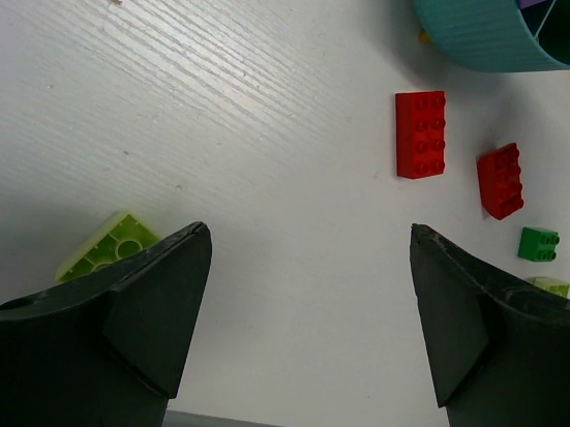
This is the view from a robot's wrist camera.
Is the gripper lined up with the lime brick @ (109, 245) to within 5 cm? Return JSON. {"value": false}
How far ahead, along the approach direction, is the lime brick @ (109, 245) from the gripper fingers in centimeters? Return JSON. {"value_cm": 2.5}
